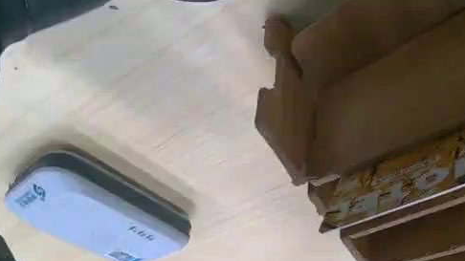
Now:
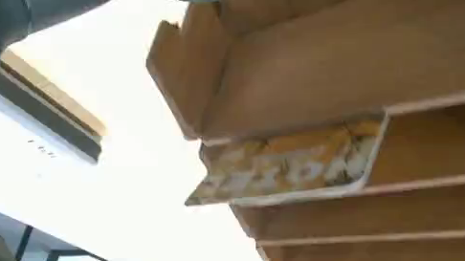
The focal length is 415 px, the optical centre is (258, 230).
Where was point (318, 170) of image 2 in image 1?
[444, 173]
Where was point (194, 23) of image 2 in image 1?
[284, 85]
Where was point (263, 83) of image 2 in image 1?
[358, 120]
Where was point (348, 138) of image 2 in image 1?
[461, 143]
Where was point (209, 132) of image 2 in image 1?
[316, 173]
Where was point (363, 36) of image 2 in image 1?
[445, 59]
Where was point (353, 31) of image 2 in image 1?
[433, 57]
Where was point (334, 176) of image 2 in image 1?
out of view
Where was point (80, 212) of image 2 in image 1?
out of view
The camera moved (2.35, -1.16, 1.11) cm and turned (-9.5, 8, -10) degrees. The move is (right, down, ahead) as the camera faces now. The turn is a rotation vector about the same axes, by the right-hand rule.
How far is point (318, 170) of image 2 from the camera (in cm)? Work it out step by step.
Same point in image 1: (444, 173)
Lens distortion: small
Without the rotation = (444, 173) rotated by (9.5, -8, 10) degrees = (395, 134)
Disparity in x = 395 − 318 = 77 px
Pixels from centre = 395 − 258 = 137 px
Depth = (focal length × move right − pixels from centre × move ahead) ÷ disparity = (415 × 2.35 − 137 × 1.11) ÷ 77 = (975.25 − 152.07) ÷ 77 = 823.18 ÷ 77 = 10.7 cm
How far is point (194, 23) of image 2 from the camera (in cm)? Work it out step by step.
Same point in image 1: (284, 85)
Lens distortion: small
Without the rotation = (284, 85) rotated by (9.5, -8, 10) degrees = (259, 5)
Disparity in x = 259 − 194 = 65 px
Pixels from centre = 259 − 258 = 1 px
Depth = (focal length × move right − pixels from centre × move ahead) ÷ disparity = (415 × 2.35 − 1 × 1.11) ÷ 65 = (975.25 − 1.11) ÷ 65 = 974.14 ÷ 65 = 15.0 cm
